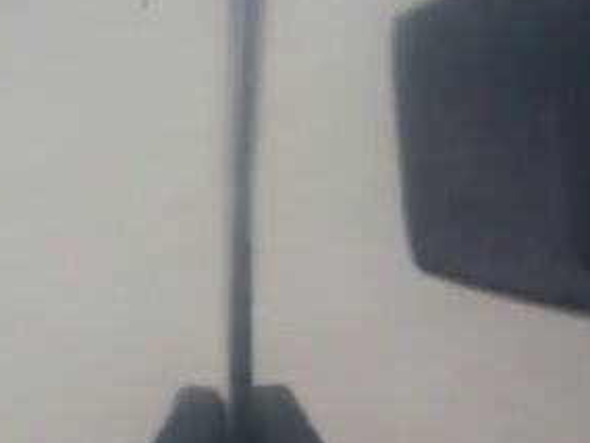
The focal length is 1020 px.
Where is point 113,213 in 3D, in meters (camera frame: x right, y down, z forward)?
(-0.074, -0.003, 0.413)

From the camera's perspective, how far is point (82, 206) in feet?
1.363

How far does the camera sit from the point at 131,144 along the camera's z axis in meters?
0.438

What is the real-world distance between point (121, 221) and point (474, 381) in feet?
0.499

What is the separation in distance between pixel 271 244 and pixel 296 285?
0.074 feet

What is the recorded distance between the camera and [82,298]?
1.268 feet

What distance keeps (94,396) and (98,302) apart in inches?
1.59

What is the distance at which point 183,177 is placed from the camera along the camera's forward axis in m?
0.425

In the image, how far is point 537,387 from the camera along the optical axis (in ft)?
1.168

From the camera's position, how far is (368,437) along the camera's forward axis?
1.134 feet

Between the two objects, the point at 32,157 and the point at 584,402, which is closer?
the point at 584,402

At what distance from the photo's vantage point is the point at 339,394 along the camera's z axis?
1.169ft

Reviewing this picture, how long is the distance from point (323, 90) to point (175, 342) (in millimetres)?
144

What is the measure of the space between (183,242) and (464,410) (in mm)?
126

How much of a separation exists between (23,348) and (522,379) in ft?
0.587

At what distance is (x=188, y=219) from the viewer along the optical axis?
40.9cm

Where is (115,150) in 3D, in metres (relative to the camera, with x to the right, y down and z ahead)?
(-0.077, -0.030, 0.436)

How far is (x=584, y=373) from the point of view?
1.178ft

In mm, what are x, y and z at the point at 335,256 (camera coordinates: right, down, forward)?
(16, 14, 395)
